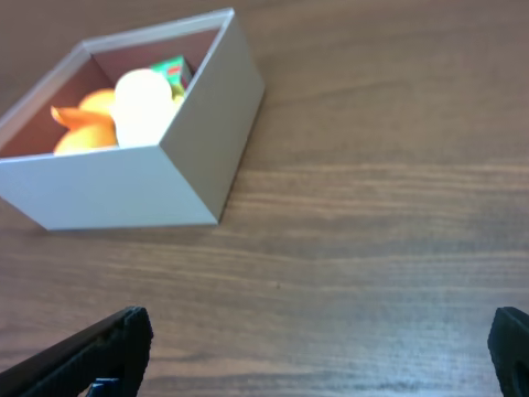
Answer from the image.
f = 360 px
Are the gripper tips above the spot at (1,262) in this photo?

No.

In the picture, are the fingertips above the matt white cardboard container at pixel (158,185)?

No.

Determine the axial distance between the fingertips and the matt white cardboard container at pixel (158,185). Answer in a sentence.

To be level with the matt white cardboard container at pixel (158,185), the gripper must still advance 6.7 in.

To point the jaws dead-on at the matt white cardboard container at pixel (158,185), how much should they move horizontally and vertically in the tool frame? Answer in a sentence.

It's 4.6 in to the left and 1.2 in down in the gripper's frame.

